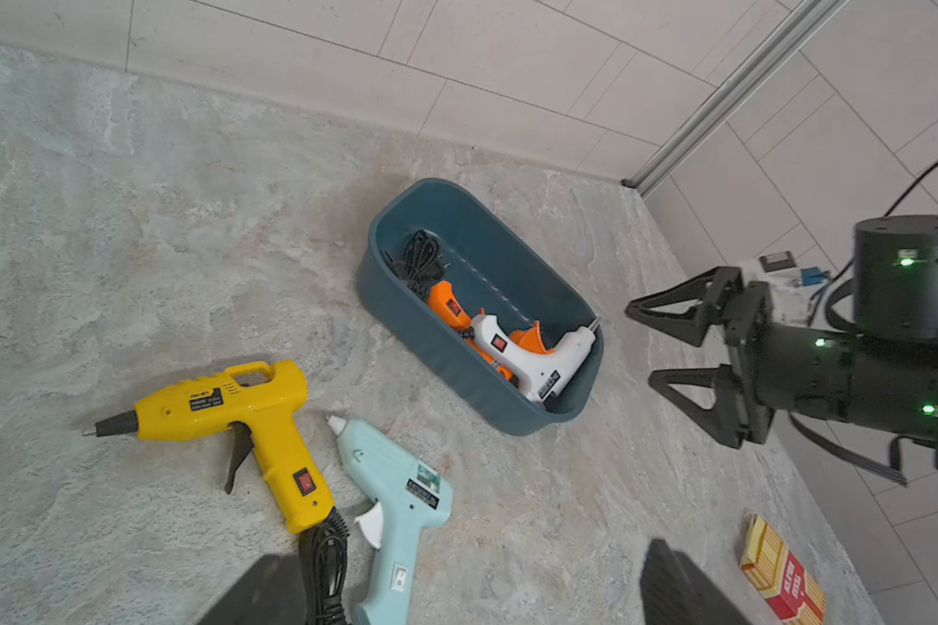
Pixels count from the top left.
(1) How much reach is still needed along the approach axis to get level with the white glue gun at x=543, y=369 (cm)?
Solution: about 34.3 centimeters
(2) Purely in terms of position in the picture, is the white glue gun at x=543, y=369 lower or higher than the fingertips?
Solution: higher
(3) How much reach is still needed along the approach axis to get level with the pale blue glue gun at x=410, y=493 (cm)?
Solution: about 21.3 centimeters
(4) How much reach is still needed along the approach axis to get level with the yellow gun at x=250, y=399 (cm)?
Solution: about 22.3 centimeters
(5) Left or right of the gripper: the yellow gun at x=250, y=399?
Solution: left
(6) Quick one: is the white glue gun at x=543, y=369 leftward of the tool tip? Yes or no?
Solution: no
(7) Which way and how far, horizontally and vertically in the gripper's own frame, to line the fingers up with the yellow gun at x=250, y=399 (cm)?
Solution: left: 15.2 centimeters; down: 15.2 centimeters
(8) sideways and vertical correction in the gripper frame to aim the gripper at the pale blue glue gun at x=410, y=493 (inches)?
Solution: left: 1.9 inches; down: 8.8 inches
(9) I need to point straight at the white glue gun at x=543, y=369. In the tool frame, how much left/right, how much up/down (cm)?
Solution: right: 6.2 centimeters; down: 22.1 centimeters
